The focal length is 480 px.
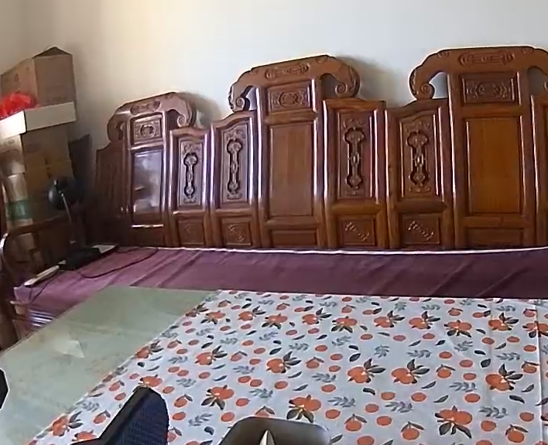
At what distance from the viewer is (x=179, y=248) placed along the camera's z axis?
192.4 centimetres

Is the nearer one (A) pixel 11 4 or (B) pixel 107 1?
(B) pixel 107 1

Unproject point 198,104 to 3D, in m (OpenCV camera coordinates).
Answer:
(-0.326, -0.492, 1.952)

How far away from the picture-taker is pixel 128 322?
101.1 cm

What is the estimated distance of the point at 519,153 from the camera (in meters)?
1.335

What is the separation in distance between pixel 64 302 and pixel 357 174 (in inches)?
44.31

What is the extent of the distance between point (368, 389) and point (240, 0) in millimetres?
1606

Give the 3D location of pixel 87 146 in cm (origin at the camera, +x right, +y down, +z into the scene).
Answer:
(-95.9, -39.1, 228.1)

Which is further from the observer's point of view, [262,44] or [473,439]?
[262,44]

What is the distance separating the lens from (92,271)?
181.1 cm

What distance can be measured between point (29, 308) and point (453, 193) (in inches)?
64.51

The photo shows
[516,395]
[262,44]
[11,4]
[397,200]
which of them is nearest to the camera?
[516,395]

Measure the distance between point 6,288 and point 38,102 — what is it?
2.895 ft

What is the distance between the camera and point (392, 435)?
0.530 meters

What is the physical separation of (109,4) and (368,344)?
2060 millimetres

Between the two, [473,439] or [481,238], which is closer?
[473,439]

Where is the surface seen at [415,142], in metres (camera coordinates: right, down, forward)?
(0.456, -0.267, 1.505)

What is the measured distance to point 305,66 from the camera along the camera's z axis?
1658mm

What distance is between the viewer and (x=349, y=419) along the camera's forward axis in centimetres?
57.8

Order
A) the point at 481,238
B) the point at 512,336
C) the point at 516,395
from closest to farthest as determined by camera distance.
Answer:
1. the point at 516,395
2. the point at 512,336
3. the point at 481,238

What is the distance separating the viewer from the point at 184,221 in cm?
197.1

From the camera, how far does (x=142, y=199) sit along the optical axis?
2.100 meters

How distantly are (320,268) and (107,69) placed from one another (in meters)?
1.484
